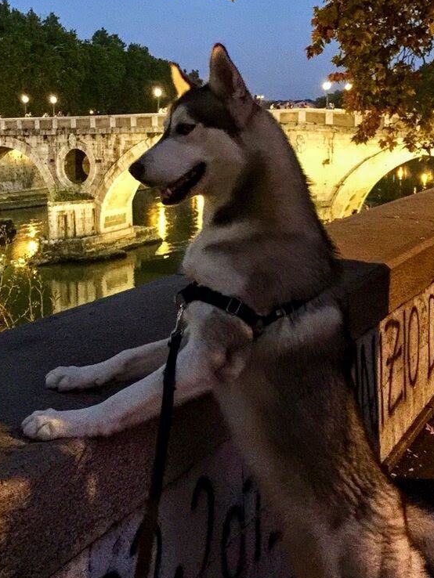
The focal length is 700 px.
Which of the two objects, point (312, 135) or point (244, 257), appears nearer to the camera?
point (244, 257)

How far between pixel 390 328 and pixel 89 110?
2089 inches

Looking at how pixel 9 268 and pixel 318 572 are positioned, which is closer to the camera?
pixel 318 572

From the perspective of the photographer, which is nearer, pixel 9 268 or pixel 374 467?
pixel 374 467

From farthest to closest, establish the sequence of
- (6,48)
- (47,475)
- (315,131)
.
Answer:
(6,48)
(315,131)
(47,475)

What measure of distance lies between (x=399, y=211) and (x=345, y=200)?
77.1 ft

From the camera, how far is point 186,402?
1775mm

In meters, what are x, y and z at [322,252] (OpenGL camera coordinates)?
(0.28, 0.10, -1.93)

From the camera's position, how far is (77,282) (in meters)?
27.2

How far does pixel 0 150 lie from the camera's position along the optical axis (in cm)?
3894

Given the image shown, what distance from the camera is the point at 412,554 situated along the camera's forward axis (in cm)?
195

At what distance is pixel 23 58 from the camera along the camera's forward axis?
47089 mm

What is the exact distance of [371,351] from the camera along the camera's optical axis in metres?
3.12

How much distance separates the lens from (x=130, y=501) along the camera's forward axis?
1684 mm

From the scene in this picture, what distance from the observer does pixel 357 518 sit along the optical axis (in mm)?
1860

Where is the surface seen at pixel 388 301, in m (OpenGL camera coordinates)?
(0.74, -0.05, -3.11)

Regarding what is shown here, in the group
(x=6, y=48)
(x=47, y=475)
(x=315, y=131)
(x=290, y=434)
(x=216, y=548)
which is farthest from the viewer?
(x=6, y=48)

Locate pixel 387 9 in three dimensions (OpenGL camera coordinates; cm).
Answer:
(170, 280, -697)

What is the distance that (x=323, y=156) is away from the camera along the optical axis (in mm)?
27187

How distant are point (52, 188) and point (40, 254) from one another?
6.45m

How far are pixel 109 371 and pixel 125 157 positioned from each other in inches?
1255

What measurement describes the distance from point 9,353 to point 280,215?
3.25 feet

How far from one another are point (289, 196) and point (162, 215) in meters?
41.0
